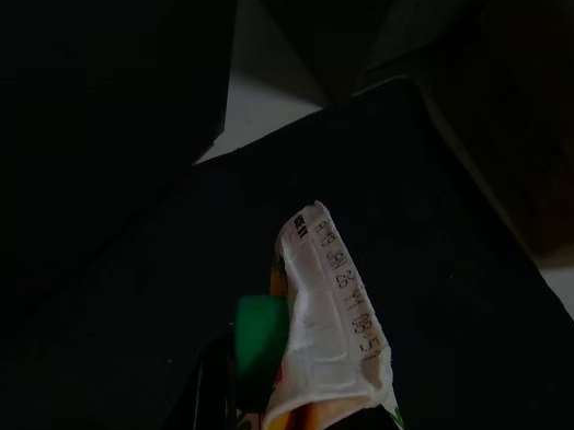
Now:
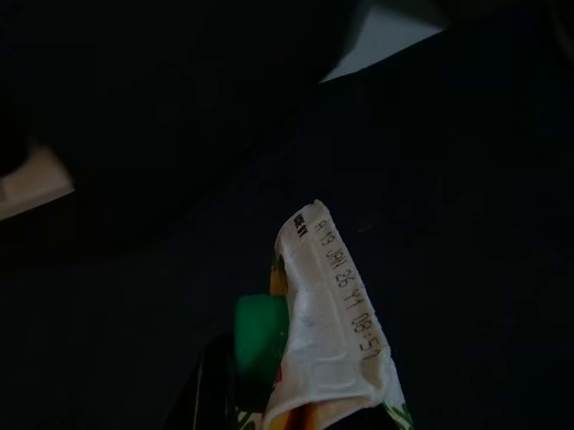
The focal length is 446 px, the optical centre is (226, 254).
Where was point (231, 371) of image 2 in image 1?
on the gripper
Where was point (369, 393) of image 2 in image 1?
on the gripper
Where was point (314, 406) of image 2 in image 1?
on the gripper
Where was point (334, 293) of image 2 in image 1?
on the gripper
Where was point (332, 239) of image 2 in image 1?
on the gripper
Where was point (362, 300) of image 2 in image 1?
on the gripper
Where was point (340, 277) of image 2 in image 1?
on the gripper
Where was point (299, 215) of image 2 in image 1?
on the gripper
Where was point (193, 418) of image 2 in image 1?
on the gripper
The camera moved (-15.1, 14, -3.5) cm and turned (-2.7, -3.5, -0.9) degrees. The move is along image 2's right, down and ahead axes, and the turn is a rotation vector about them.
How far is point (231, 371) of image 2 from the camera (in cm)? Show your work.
In image 1: it moves with the camera, so can't triangulate
Estimated depth ≈ 9.0 cm
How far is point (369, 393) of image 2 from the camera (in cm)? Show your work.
In image 1: it moves with the camera, so can't triangulate
Estimated depth ≈ 7.1 cm
